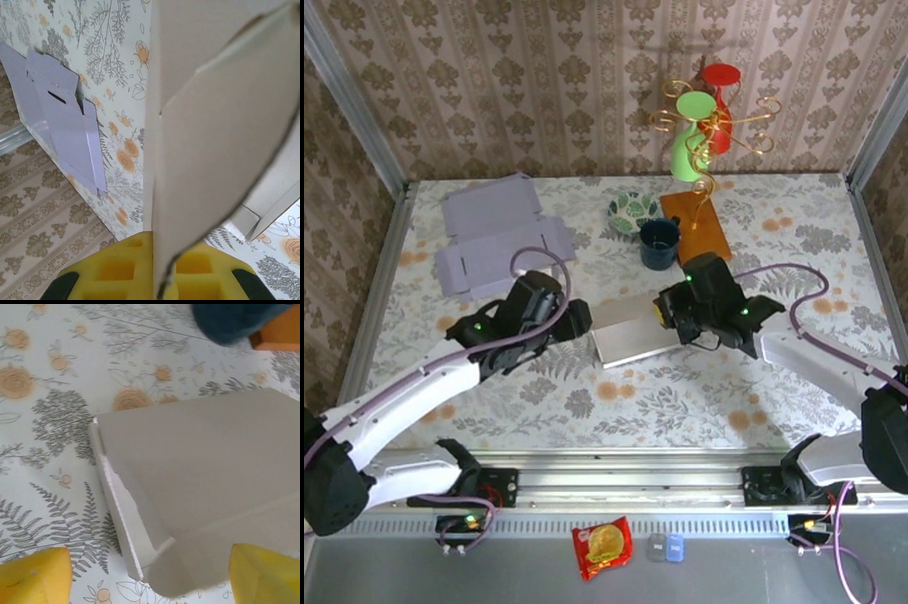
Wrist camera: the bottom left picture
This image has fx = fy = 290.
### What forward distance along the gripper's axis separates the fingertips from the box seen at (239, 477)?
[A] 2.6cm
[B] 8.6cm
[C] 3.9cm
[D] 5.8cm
B

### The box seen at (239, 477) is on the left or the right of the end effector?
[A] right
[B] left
A

